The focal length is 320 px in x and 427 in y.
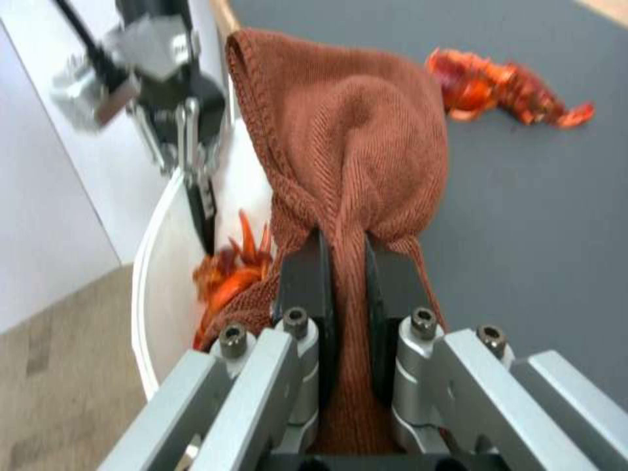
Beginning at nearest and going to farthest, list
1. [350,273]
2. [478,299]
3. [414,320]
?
[414,320] < [350,273] < [478,299]

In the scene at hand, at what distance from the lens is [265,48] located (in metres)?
0.139

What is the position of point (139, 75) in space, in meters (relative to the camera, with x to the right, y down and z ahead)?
(-0.125, -0.086, 0.225)

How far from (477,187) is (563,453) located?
0.163 m

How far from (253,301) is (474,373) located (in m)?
0.080

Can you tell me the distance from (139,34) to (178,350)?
0.188m

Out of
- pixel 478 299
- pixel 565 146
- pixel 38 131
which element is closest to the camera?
pixel 478 299

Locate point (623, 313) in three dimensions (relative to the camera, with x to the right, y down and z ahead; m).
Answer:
(0.150, 0.028, 0.153)

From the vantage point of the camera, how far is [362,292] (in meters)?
0.108

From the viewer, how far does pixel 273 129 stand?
0.440ft

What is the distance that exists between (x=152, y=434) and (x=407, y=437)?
0.213 feet

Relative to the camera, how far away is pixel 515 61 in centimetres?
29.4

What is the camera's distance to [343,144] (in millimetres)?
134

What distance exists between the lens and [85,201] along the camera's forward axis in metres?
0.818

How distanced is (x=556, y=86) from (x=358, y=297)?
0.283 meters

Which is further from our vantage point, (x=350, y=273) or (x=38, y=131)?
(x=38, y=131)

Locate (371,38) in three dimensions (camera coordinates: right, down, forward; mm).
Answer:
(55, -142, 303)

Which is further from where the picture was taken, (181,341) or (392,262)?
(181,341)

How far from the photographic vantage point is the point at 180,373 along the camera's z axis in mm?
72

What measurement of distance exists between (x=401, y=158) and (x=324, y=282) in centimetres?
5.8

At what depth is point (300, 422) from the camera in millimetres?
86

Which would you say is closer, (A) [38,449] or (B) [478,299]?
(B) [478,299]

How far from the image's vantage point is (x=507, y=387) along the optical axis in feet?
0.205
